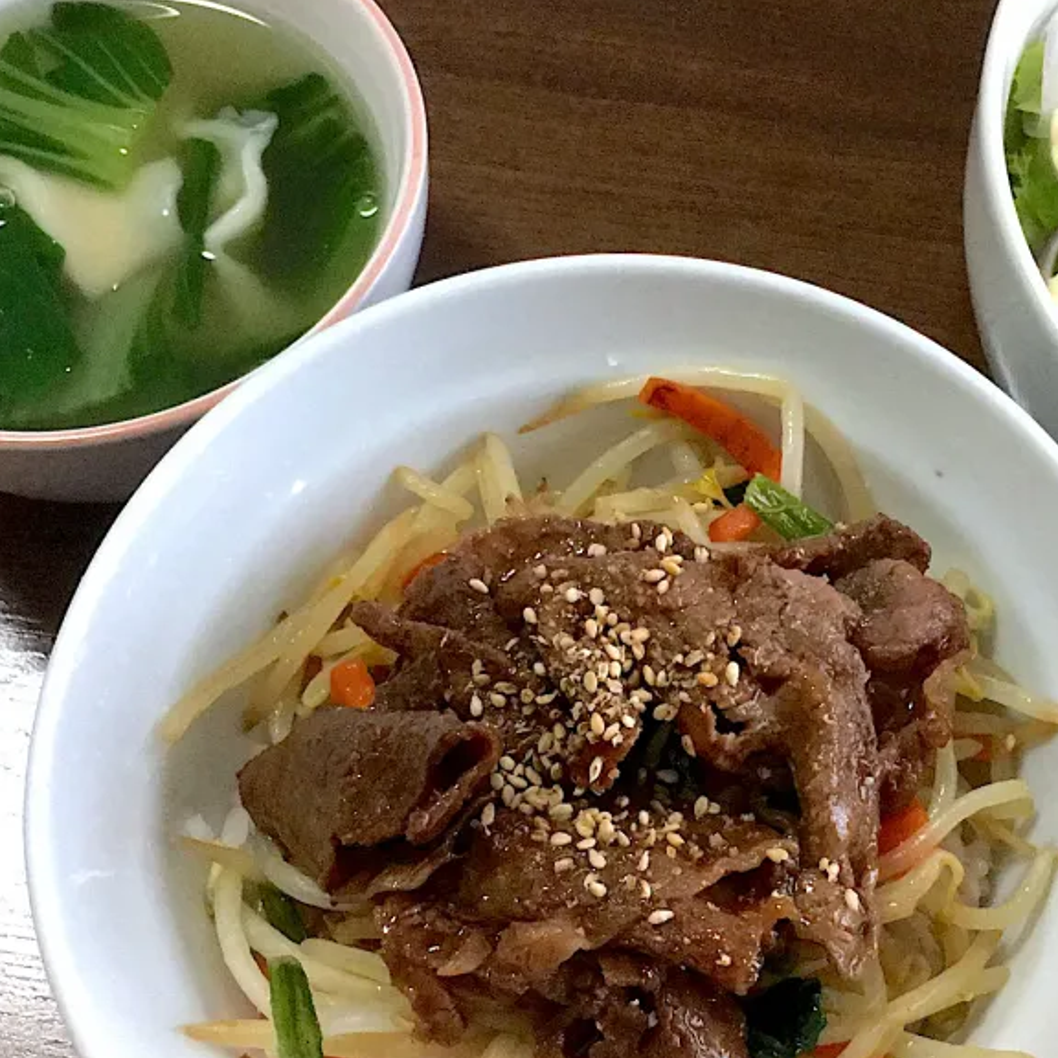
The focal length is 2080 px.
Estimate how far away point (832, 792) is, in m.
0.30
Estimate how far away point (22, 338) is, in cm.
37.2
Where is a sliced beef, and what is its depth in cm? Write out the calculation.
Location: (614, 768)
Opposite edges: (327, 878), (967, 636)
Size in the image = sqrt((967 - 327)**2 + (878 - 636)**2) = 684 px
Physical size ~ 10.2 cm
Depth = focal length * physical size / size in the image = 2080 * 10.2 / 684 = 31.0 cm
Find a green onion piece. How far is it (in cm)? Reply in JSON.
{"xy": [298, 1031], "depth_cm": 31.0}
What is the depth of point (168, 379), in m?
0.37
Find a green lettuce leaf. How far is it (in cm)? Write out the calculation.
Location: (1033, 155)
Opposite edges: (1027, 46), (1040, 248)
Size in the image = sqrt((1040 - 1027)**2 + (248 - 46)**2) = 202 px
Physical size ~ 3.8 cm
Depth = focal length * physical size / size in the image = 2080 * 3.8 / 202 = 39.1 cm
